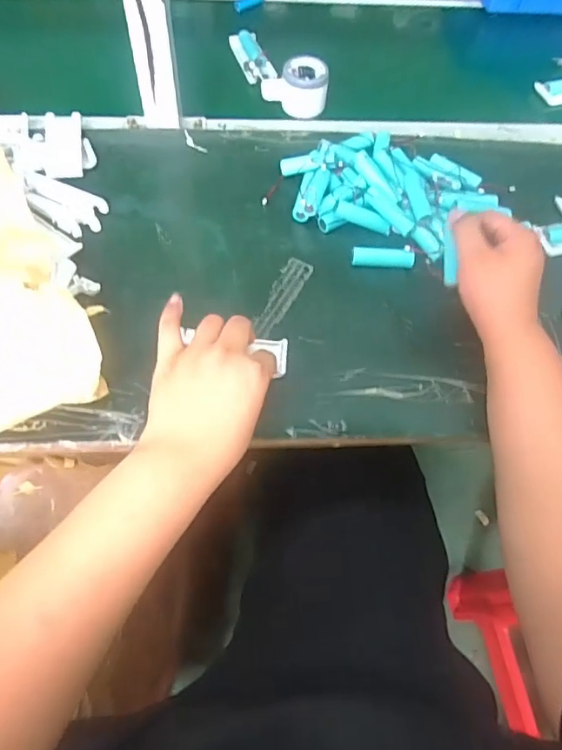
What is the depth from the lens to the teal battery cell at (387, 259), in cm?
57.1
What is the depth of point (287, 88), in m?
0.68
